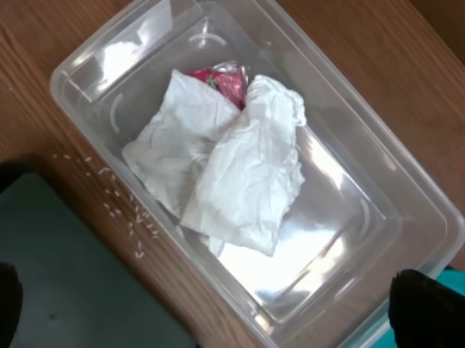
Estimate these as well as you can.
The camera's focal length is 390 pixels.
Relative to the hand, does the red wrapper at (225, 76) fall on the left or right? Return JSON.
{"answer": "right"}
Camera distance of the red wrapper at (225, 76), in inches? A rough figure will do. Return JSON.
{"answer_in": 15}
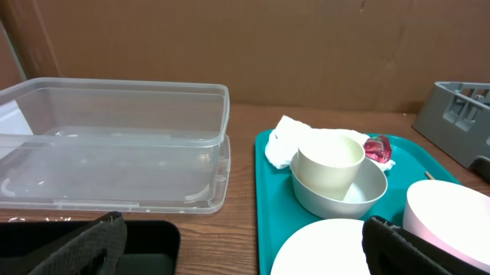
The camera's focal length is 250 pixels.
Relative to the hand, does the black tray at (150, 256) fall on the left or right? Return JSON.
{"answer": "left"}
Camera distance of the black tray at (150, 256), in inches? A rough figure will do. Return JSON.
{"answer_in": 10}
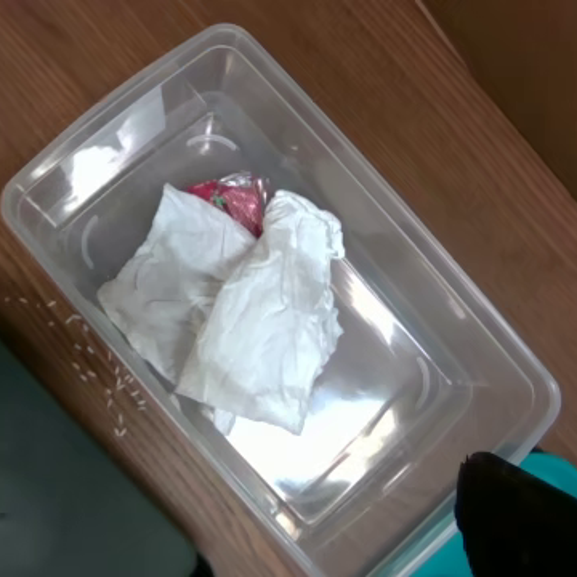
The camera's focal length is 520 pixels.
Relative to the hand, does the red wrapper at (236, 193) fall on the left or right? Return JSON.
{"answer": "right"}
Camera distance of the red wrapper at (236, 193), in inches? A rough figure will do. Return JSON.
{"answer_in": 15}
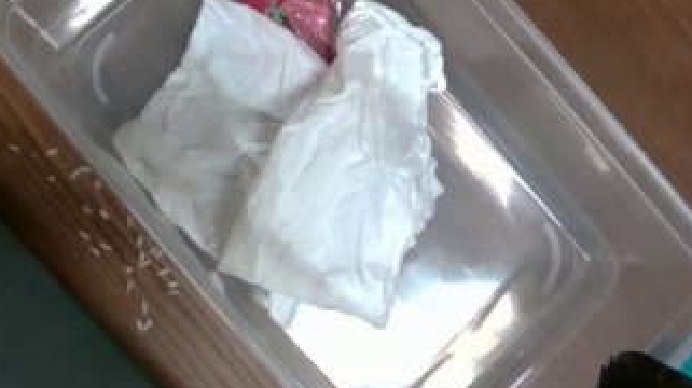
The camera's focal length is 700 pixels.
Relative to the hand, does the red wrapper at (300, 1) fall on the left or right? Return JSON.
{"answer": "right"}
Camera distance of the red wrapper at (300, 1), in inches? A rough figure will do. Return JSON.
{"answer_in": 15}
